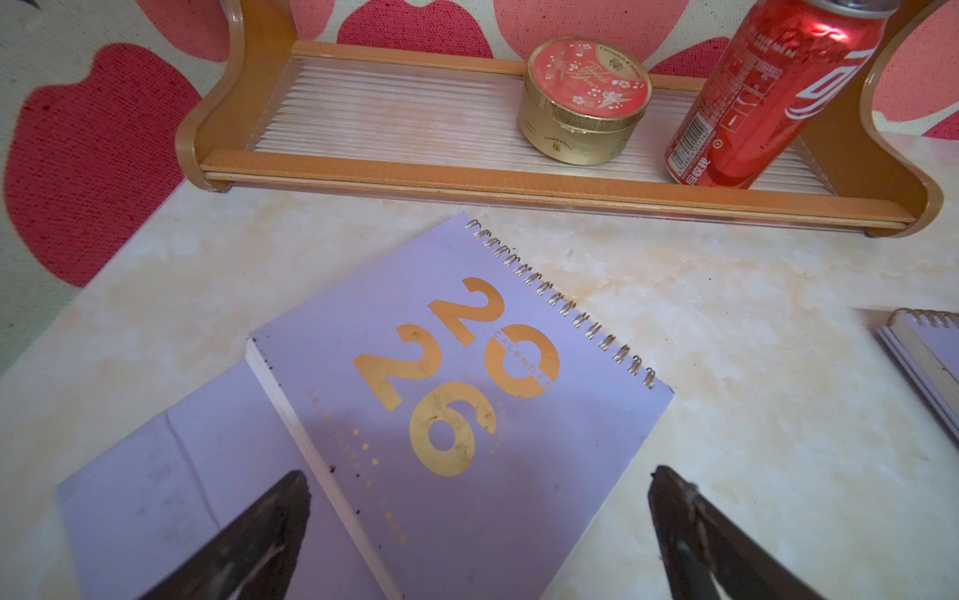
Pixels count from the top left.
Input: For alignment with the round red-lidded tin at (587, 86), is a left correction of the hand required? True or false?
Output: false
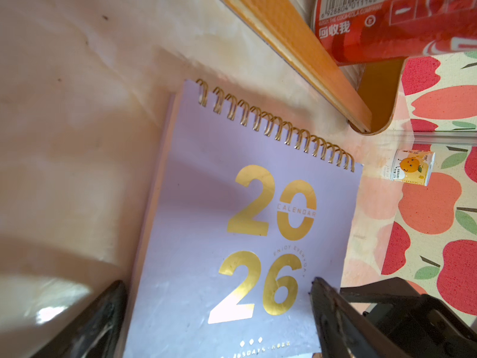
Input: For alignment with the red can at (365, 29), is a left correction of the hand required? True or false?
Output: false
